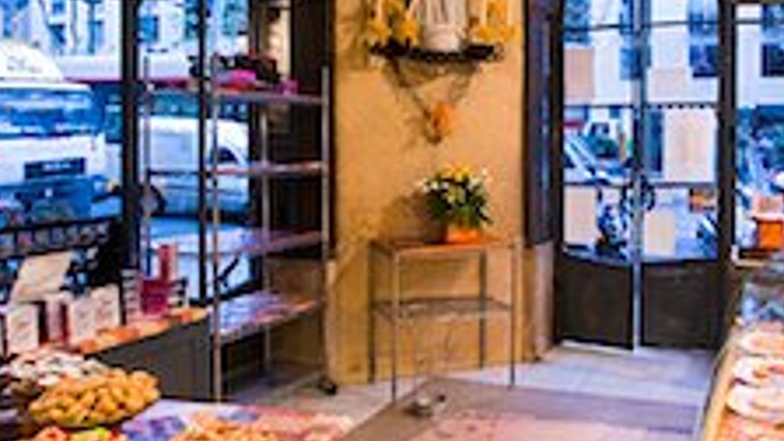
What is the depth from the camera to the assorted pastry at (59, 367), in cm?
234.2
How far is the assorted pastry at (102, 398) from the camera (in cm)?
194.3
